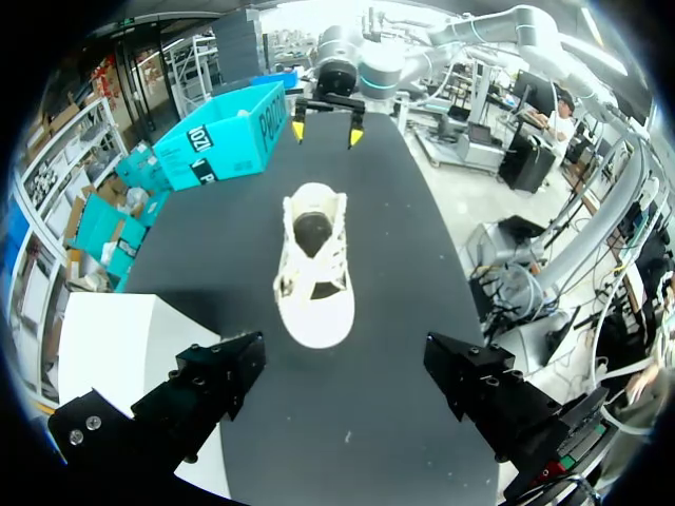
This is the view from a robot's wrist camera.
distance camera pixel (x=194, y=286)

I'd say 0.309 m.

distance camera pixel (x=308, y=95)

I'd say 1.155 m.

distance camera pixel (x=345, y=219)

I'd say 0.392 m.

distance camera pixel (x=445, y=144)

I'd say 1.907 m.

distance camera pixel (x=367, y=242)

I'd say 0.365 m.

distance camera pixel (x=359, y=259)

I'd say 0.346 m.

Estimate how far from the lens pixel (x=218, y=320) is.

0.281 m, roughly.

